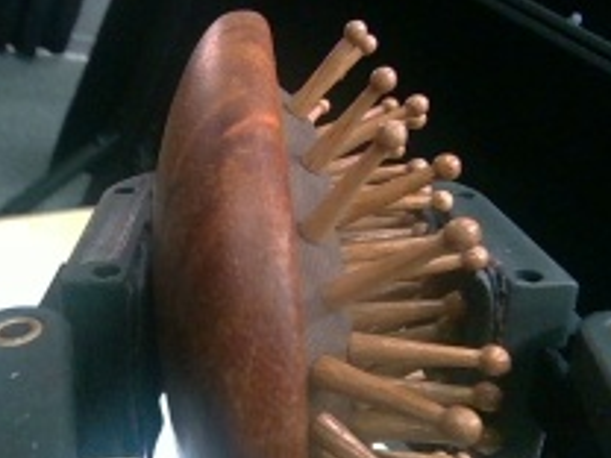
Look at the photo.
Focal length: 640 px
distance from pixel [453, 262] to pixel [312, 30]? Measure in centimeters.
127.6 cm
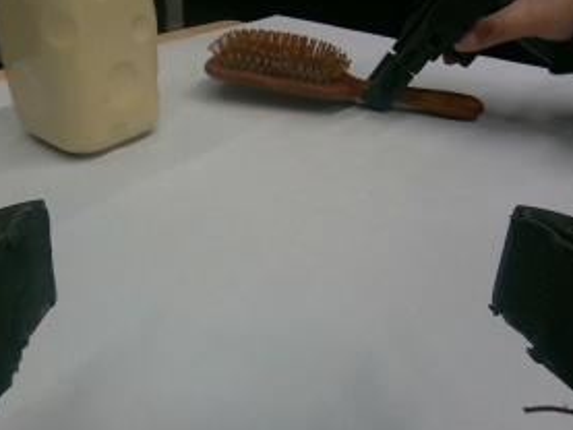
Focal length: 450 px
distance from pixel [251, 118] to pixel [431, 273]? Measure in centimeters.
20.0 cm
